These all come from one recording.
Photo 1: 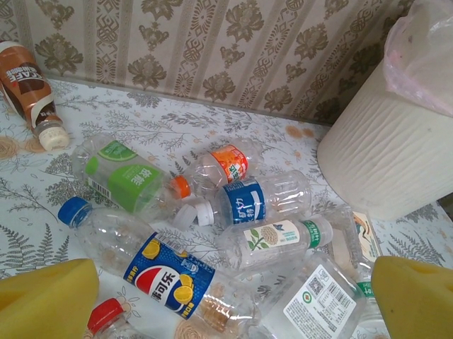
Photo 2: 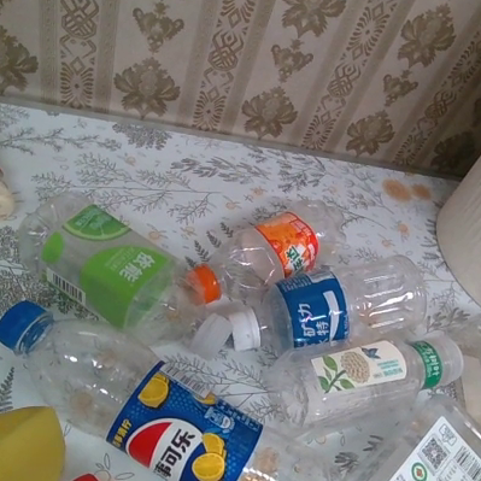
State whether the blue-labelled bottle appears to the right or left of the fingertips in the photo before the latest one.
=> Left.
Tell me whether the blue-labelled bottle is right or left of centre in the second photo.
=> Left.
